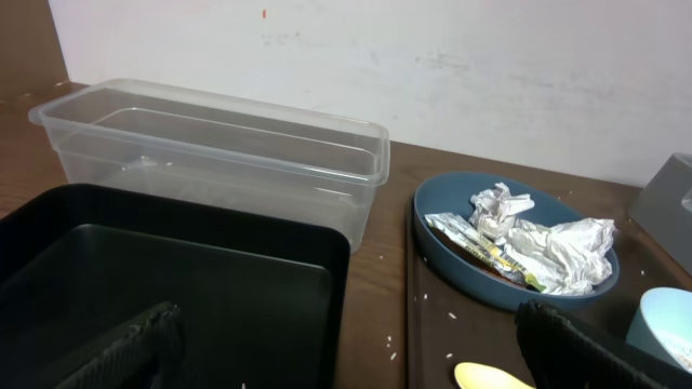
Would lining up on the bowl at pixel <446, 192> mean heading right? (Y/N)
Y

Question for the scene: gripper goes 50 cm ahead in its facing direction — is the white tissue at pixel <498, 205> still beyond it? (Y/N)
N

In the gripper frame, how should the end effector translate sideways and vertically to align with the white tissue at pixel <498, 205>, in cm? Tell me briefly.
Move the gripper 16.2 cm right and 10.4 cm down.

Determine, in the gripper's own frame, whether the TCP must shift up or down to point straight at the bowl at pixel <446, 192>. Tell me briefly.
Shift down.

